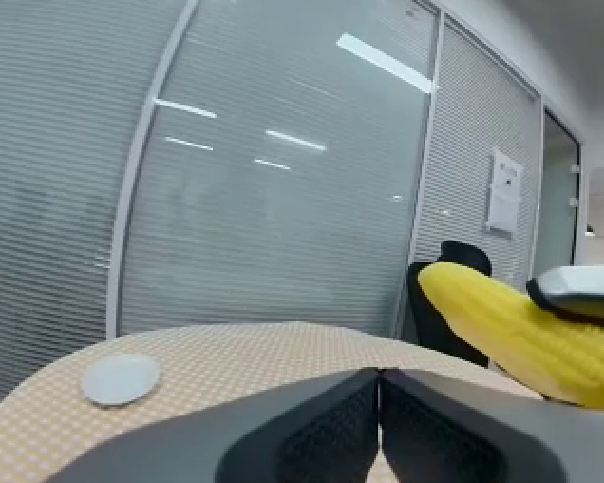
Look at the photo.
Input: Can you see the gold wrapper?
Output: No
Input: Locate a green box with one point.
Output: Not in view
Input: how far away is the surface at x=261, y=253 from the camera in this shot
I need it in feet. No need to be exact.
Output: 3
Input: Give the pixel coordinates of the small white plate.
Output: x=118, y=379
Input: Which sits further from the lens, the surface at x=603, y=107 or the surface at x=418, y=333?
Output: surface at x=603, y=107
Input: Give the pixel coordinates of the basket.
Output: Not in view
